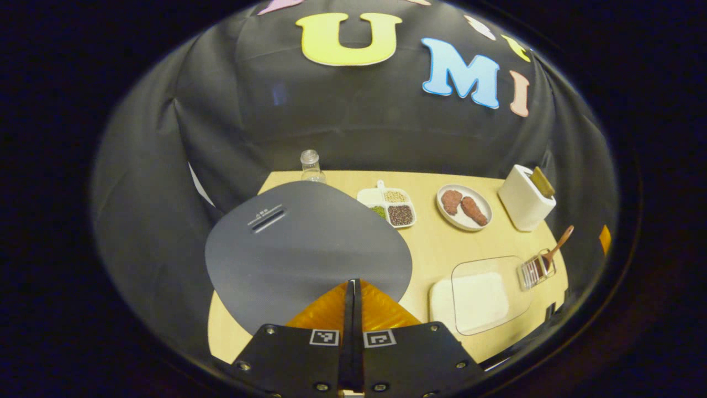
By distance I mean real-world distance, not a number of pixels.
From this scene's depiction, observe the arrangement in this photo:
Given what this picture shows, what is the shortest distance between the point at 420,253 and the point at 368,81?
605mm

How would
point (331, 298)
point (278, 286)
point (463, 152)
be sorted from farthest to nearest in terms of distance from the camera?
point (463, 152)
point (278, 286)
point (331, 298)

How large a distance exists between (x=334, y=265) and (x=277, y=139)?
605 millimetres

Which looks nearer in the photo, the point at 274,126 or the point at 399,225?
the point at 399,225

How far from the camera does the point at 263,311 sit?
0.140 meters

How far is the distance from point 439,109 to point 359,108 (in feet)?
0.964

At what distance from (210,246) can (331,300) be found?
204 mm

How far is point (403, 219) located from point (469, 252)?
0.739ft

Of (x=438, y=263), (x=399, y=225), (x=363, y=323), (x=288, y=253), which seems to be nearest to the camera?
(x=363, y=323)

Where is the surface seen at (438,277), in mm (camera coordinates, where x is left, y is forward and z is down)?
(-198, 356, 197)

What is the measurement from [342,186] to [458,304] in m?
0.545

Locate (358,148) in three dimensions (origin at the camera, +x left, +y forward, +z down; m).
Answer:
(-0.013, 0.638, -0.241)

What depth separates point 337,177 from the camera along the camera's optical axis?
66.1cm

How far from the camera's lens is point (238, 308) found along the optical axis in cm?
13.4

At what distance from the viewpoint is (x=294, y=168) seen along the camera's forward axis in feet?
2.288

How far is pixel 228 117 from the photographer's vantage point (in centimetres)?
46.2

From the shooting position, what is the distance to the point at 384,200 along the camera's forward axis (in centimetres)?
53.7

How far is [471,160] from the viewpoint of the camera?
25.92 inches

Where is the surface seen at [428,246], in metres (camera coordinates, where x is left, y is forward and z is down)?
(-0.193, 0.426, 0.125)

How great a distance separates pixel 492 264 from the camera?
0.359 m

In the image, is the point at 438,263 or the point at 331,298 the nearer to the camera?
the point at 331,298

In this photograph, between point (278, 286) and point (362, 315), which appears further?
point (278, 286)

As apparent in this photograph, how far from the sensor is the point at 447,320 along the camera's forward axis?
257 millimetres
